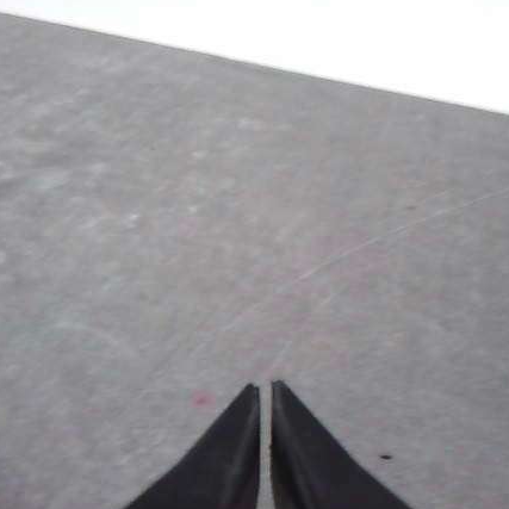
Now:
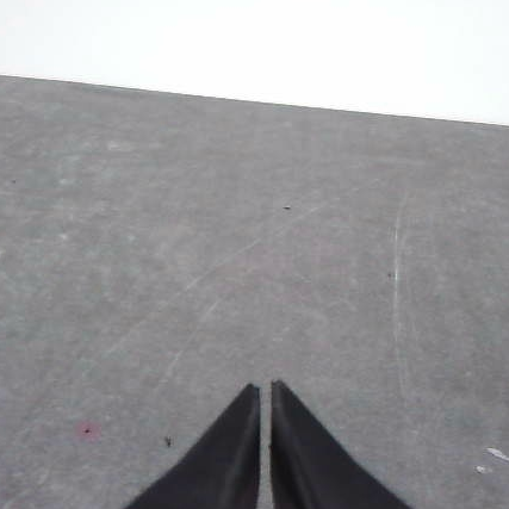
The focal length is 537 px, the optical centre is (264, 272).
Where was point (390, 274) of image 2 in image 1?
out of view
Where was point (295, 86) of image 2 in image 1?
[432, 78]
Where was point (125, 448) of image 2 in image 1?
hidden
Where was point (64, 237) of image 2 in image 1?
[194, 210]
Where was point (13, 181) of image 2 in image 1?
[151, 149]
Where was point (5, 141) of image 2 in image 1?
[146, 108]
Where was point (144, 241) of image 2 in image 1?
[266, 223]
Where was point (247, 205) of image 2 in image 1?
[370, 199]
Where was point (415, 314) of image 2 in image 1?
out of view
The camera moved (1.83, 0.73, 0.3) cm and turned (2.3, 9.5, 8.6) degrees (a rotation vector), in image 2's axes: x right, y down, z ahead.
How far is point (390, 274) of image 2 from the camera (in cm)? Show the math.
Match in image 1: out of view, so can't triangulate
Estimated depth ~ 38.1 cm
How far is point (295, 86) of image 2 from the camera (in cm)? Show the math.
Match in image 1: (432, 78)
Lens distortion: small
With the camera's turn undone = (432, 78) rotated by (-2.3, -9.5, -8.6) degrees = (309, 92)
Parallax in x = 309 - 295 = 14 px
Pixels from centre = 309 - 264 = 45 px
Depth = (focal length * move right - pixels from centre * move ahead) / parallax = (537 * 1.83 - 45 * 0.3) / 14 = (982.71 - 13.5) / 14 = 969.21 / 14 = 69.2 cm
